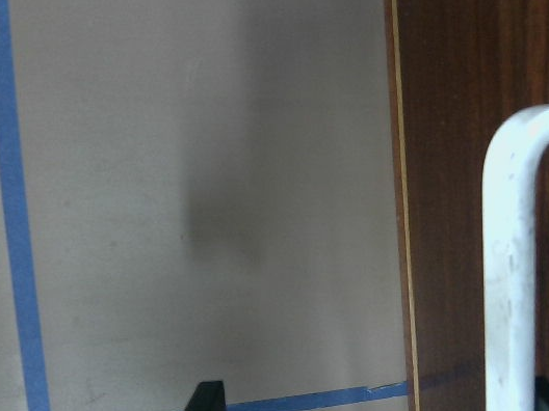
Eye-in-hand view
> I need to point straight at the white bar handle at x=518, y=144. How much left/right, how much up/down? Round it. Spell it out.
Right by one inch; up by three inches
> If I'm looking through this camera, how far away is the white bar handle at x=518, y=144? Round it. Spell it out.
Five inches
